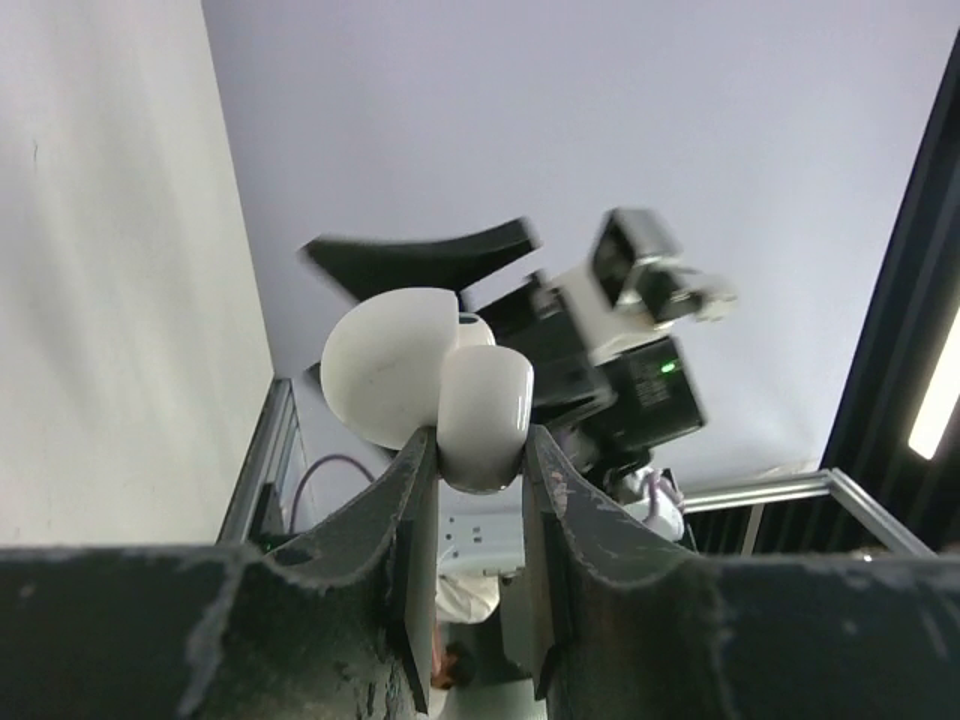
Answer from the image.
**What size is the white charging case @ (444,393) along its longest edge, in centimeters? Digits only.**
3.3

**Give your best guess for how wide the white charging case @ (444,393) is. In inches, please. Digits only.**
0.8

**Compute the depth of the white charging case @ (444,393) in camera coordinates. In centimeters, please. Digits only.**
12.8

